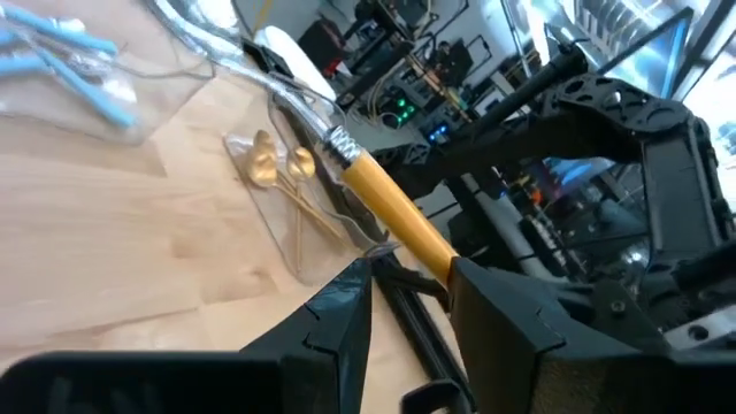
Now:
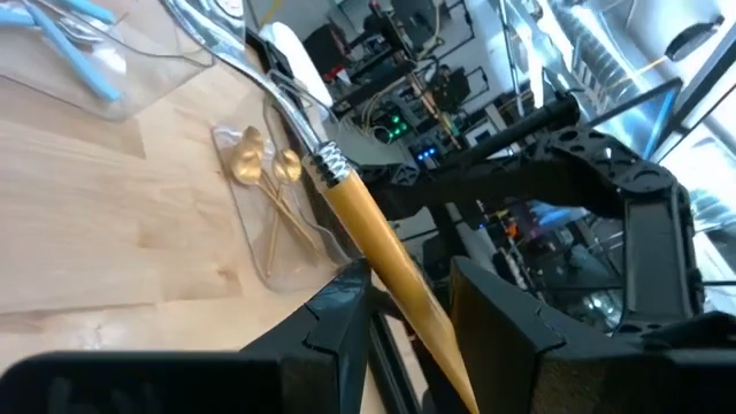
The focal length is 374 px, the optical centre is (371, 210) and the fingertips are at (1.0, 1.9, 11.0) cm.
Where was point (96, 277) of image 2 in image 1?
[140, 291]
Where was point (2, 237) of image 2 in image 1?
[54, 265]
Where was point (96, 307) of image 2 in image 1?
[145, 318]
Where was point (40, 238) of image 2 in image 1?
[86, 262]
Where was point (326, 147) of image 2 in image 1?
[334, 132]
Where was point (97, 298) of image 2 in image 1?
[143, 309]
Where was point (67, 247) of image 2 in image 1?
[110, 267]
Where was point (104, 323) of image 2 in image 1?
[155, 331]
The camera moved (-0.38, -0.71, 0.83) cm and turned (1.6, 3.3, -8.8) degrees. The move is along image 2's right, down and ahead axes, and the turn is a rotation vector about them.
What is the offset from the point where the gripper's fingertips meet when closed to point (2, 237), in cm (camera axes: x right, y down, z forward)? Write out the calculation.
Same point in image 1: (54, 265)
Lens distortion: small
With the camera's turn undone = (54, 265) rotated by (-1.6, -3.3, 8.8) degrees = (8, 225)
Parallax in y = 225 - 237 = -12 px
Pixels from centre = 225 - 210 = 15 px
Depth = (focal length * move down - pixels from centre * move ahead) / parallax = (374 * (-0.71) - 15 * 0.83) / (-12) = (-265.54 - 12.45) / (-12) = -277.99 / (-12) = 23.2 cm
Right of the camera: about -23.1 cm
Down from the camera: about 1.7 cm
From the fingertips = (right, down, depth) - fingertips = (-23.1, 1.7, 23.2) - (1.0, 1.9, 11.0) = (-24.1, -0.2, 12.2) cm
If I closed now, would that point be between the fingertips? no
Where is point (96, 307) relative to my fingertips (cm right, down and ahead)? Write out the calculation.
Same point in image 1: (145, 318)
Lens distortion: small
With the camera's turn undone = (145, 318) rotated by (-1.6, -3.3, 8.8) degrees = (97, 294)
Parallax in y = 294 - 307 = -13 px
Pixels from centre = 294 - 210 = 84 px
Depth = (focal length * move down - pixels from centre * move ahead) / parallax = (374 * (-0.71) - 84 * 0.83) / (-13) = (-265.54 - 69.72) / (-13) = -335.26 / (-13) = 25.8 cm
Right of the camera: about -19.3 cm
Down from the camera: about 6.8 cm
From the fingertips = (right, down, depth) - fingertips = (-19.3, 6.8, 25.8) - (1.0, 1.9, 11.0) = (-20.3, 4.9, 14.8) cm
If I closed now, would that point be between the fingertips? no
